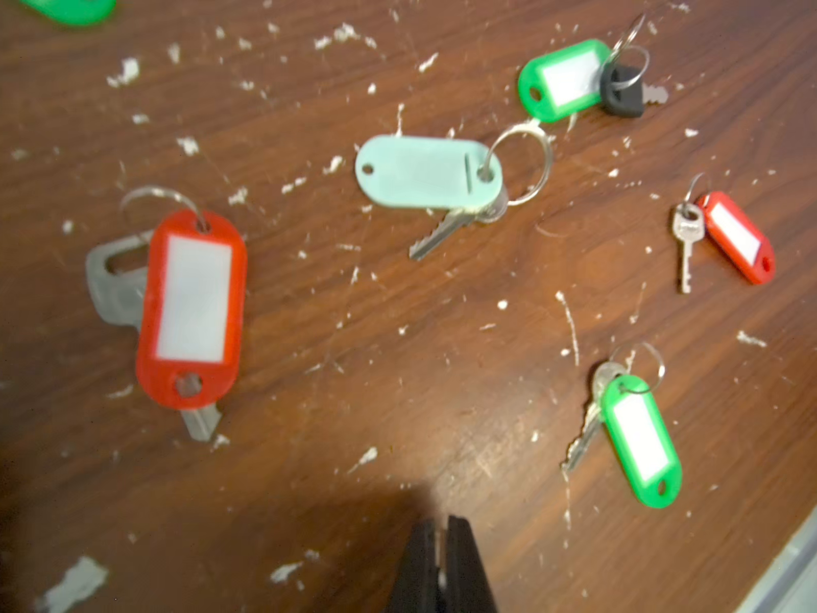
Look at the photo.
The length of the neon green-tagged key at (629,411) is about 0.05 m.
